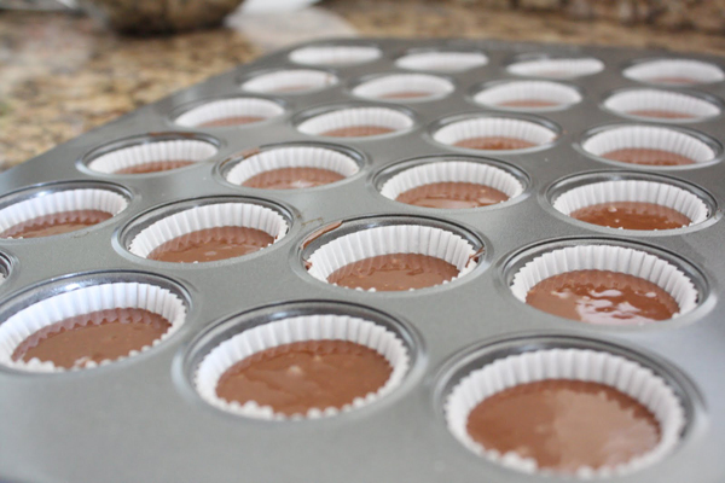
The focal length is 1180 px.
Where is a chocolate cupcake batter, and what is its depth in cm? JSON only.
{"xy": [566, 425], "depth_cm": 21.4}
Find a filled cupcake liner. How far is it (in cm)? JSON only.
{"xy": [570, 371], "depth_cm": 22.6}
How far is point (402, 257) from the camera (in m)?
0.28
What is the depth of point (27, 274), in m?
0.26
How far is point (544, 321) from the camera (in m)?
0.23
